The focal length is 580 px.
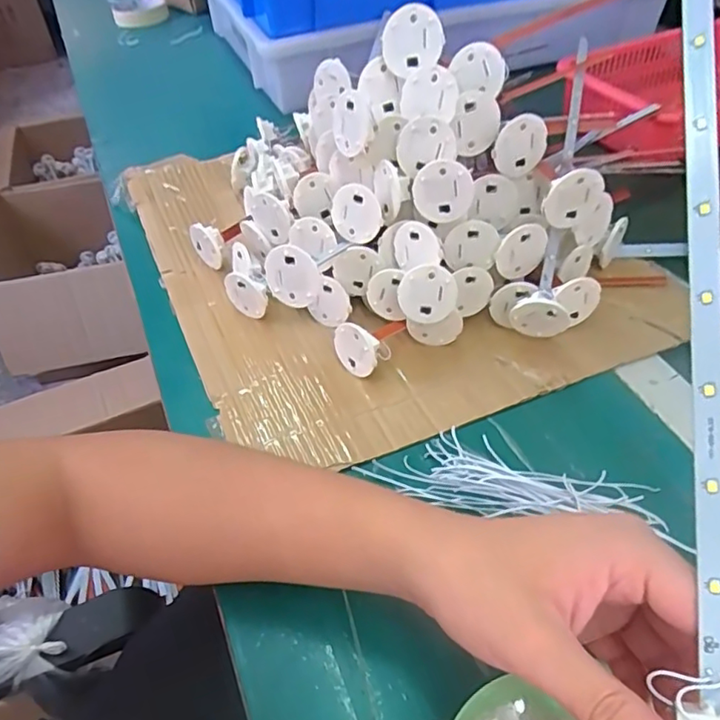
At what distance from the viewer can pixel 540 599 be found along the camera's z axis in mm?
199

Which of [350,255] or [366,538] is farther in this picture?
[350,255]

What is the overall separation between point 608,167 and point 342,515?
46.1cm

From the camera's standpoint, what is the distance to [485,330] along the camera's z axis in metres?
0.447

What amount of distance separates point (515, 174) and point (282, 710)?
14.91 inches

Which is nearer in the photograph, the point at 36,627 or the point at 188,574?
the point at 188,574

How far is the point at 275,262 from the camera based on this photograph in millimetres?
368

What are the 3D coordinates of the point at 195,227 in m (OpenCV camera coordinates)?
(-0.136, -0.103, 0.493)

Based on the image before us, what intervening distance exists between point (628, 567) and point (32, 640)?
17.58 inches

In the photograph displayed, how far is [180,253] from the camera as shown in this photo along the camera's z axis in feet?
1.731

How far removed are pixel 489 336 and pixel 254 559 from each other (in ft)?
0.832

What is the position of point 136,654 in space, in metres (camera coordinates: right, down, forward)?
(-0.192, 0.252, 0.450)

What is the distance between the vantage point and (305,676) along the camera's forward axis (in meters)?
0.269

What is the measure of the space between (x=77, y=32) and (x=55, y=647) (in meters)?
0.913

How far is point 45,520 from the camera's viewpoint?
0.268 metres

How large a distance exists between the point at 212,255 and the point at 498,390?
26.4 centimetres

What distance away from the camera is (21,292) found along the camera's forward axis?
122.2 centimetres

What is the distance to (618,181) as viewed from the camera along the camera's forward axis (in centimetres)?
57.9

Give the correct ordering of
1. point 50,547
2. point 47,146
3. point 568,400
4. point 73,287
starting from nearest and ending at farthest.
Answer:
point 50,547
point 568,400
point 73,287
point 47,146

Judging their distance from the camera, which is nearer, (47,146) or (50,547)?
(50,547)

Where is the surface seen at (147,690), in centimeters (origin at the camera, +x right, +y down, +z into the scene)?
(-18.2, 28.2, 44.5)

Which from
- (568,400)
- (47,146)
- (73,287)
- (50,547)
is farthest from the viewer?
(47,146)

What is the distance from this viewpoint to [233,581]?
287 mm
